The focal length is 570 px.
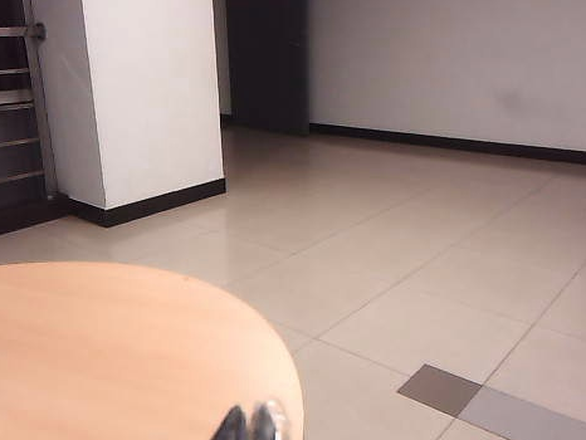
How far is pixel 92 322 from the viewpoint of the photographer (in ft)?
2.453

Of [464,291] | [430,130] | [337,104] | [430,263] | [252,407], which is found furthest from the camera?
[337,104]

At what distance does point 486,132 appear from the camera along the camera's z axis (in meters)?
4.680

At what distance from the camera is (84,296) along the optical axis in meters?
0.821

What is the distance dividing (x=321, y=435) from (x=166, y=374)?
3.573ft

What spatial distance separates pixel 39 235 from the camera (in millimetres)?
3202

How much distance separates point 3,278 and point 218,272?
1792 millimetres

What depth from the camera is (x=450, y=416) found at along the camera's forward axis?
1.663 m

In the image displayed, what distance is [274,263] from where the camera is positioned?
9.005 feet

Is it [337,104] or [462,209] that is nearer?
[462,209]

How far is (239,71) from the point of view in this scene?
5.916m

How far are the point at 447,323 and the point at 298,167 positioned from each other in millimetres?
2507

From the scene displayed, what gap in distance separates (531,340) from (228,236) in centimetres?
163.3

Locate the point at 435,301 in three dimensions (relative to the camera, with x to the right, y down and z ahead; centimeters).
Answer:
(57.7, 32.7, 232.4)

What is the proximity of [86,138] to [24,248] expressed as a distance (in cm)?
68.1

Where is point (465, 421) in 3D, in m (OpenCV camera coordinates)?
(0.488, 0.568, 1.641)

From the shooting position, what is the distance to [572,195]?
3.568 meters

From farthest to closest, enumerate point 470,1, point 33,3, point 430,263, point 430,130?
point 430,130 → point 470,1 → point 33,3 → point 430,263

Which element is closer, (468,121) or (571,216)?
(571,216)

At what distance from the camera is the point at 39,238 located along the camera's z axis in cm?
315.8

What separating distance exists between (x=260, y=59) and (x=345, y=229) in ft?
10.217

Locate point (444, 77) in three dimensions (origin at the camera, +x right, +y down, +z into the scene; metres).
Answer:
(1.270, -1.197, 4.748)
